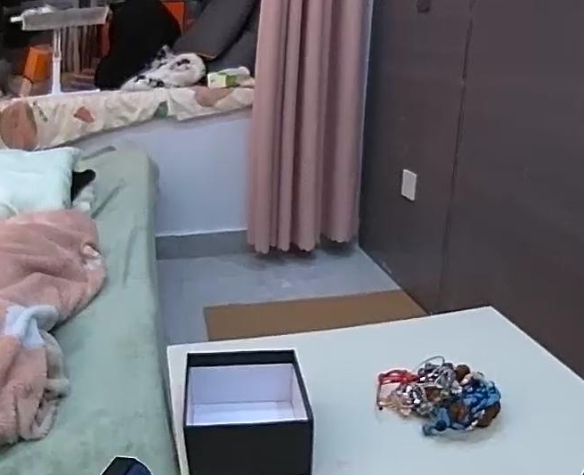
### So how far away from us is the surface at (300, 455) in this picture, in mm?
416 mm

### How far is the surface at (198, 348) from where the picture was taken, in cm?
62.5 cm

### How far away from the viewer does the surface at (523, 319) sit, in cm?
117.8 cm

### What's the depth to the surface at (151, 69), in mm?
2116 mm

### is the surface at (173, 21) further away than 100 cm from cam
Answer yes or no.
yes

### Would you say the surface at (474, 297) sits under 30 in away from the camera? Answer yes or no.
no

